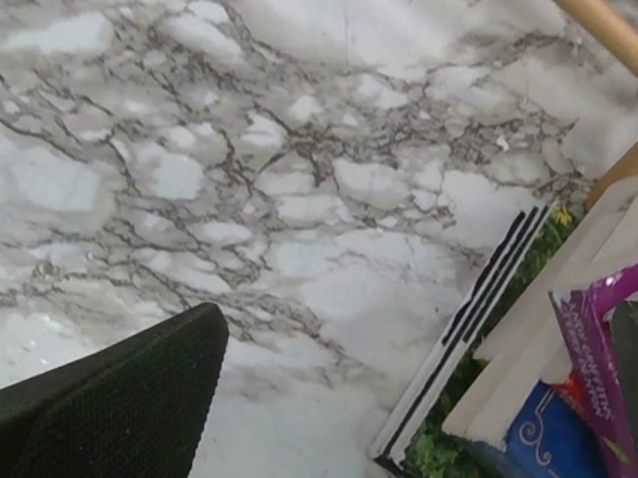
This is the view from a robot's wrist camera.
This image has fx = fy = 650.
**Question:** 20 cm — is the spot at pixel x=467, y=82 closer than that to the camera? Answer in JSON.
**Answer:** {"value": false}

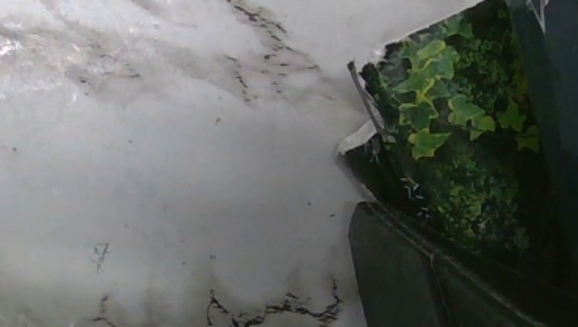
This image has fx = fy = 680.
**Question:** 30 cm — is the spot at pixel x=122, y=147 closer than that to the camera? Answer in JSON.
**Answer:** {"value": true}

